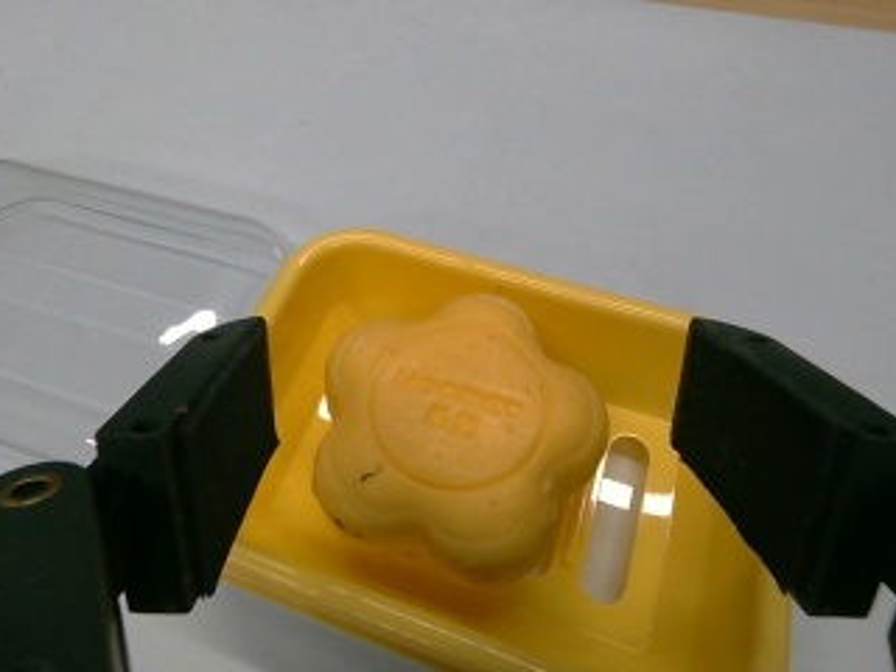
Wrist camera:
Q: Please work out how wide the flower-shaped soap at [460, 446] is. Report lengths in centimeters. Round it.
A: Something like 6 cm.
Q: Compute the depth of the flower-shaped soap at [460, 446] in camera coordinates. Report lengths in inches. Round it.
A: Approximately 5 in.
